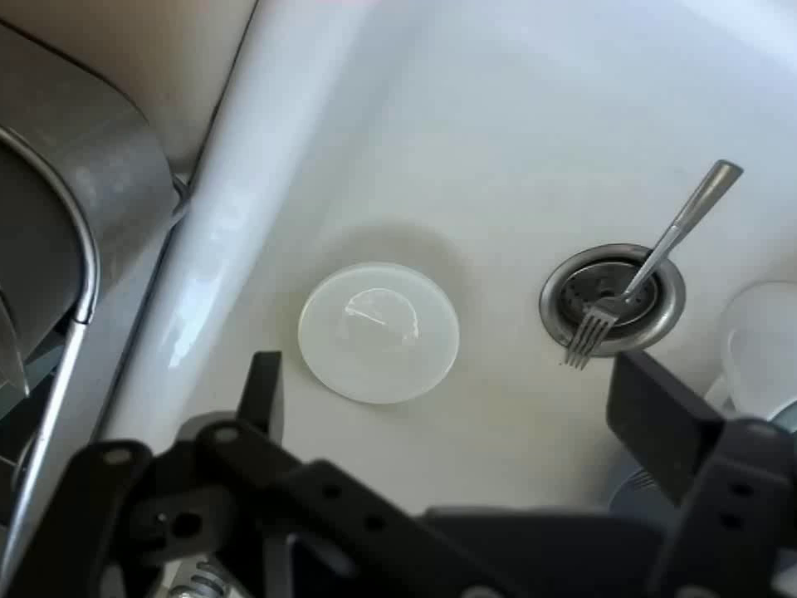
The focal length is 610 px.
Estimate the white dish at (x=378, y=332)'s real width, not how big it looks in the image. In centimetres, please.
13.8 cm, roughly.
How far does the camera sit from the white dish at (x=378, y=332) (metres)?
The camera is 0.536 m from the white dish at (x=378, y=332).
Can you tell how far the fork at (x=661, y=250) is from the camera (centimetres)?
Roughly 47.9 cm.
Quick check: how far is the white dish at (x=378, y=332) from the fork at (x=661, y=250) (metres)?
Best guess: 0.235 m.
